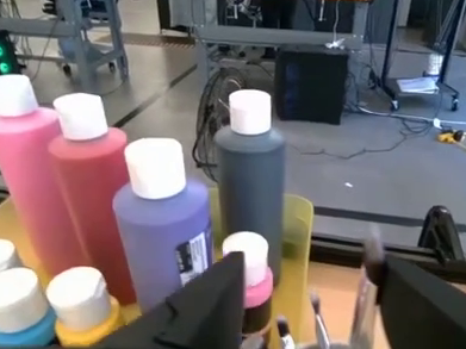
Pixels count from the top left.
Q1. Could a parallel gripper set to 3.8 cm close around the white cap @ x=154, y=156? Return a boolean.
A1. true

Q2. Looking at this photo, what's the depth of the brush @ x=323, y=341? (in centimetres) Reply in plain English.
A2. Seen from the camera, the brush @ x=323, y=341 lies at a depth of 15.9 cm.

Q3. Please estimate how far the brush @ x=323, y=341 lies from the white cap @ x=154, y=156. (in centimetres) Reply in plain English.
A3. The estimated distance from the white cap @ x=154, y=156 to the brush @ x=323, y=341 is 11.5 cm.

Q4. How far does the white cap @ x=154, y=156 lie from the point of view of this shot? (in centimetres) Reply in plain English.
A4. The range from the camera to the white cap @ x=154, y=156 is 18.7 cm.

